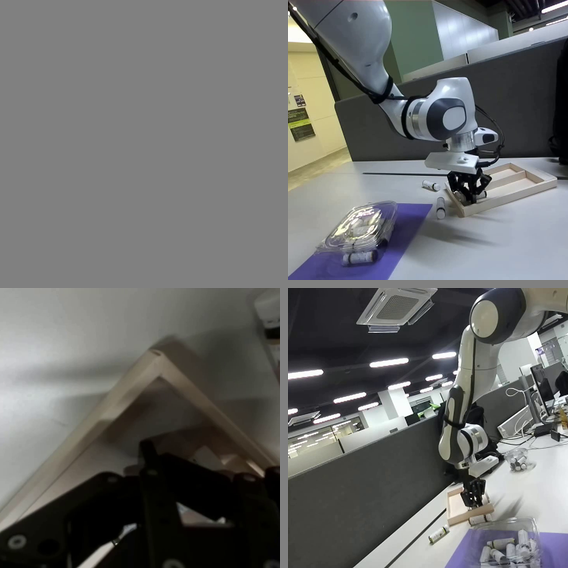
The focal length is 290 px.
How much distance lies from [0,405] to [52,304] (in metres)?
0.06

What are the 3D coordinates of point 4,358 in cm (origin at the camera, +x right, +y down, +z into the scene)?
(-7.0, -3.6, 14.1)

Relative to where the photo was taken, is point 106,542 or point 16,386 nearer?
point 106,542

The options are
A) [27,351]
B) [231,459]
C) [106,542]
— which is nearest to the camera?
[106,542]

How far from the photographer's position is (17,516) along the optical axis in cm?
16.5

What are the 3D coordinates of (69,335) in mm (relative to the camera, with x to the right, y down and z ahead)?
(-36, -47, 143)

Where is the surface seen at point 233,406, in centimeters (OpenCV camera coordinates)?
(5.3, -1.3, 17.4)

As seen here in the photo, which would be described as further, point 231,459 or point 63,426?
point 231,459

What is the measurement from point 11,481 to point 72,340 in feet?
0.30

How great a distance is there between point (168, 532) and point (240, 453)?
110 millimetres

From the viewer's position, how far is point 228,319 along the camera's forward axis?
15.5 cm

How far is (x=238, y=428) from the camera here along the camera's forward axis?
0.17 meters

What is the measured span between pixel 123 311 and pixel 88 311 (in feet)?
0.06

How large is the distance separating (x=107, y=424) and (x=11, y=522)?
0.288ft

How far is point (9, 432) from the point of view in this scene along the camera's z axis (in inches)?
6.11

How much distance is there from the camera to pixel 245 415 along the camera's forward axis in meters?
0.18

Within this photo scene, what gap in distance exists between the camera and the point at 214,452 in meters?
0.18

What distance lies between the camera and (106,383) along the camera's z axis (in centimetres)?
15.5

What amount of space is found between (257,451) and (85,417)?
10.3cm

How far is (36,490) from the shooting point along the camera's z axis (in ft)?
0.53

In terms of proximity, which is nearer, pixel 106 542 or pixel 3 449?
pixel 106 542

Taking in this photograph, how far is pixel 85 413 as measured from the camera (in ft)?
0.52

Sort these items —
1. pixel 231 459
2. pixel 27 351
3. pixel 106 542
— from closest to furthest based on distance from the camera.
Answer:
pixel 106 542 → pixel 27 351 → pixel 231 459
